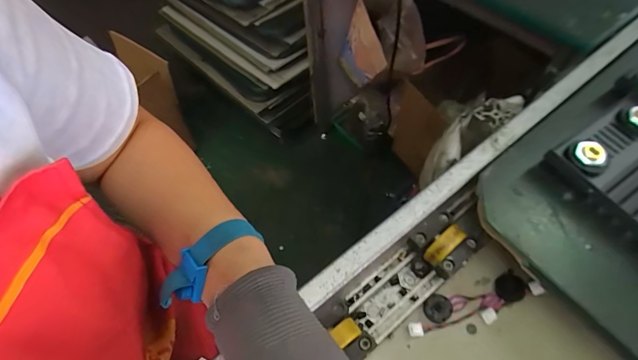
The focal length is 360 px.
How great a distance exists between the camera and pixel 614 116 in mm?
368

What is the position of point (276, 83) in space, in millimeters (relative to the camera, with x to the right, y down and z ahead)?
(-129, -294, 1093)

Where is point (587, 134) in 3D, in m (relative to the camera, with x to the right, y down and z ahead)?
(0.269, -0.046, 0.358)

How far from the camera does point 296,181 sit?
127.3 cm

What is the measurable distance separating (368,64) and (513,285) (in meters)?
0.80

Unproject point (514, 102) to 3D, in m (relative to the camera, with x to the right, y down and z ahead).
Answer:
(0.262, -0.104, 0.480)

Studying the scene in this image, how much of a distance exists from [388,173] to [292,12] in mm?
545

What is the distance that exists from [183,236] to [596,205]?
37.0 cm

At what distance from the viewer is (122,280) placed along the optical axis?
0.769 feet

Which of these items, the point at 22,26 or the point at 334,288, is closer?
the point at 22,26

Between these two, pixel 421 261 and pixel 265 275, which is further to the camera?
pixel 421 261

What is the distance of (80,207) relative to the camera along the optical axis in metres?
0.21

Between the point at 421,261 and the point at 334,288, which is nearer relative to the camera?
the point at 334,288

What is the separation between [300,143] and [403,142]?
1.166ft

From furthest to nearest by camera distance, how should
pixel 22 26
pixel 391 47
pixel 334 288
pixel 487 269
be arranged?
pixel 391 47 > pixel 487 269 > pixel 334 288 > pixel 22 26

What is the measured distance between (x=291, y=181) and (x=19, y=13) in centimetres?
108.4

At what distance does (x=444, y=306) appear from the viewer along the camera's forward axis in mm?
366

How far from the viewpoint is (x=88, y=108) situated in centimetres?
25.0

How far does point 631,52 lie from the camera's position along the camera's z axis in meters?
0.45

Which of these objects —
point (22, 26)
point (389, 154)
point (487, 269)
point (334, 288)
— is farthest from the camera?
point (389, 154)

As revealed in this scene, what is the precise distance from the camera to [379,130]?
116.6 centimetres

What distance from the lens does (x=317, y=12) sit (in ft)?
3.22

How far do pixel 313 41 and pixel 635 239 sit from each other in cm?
92.0
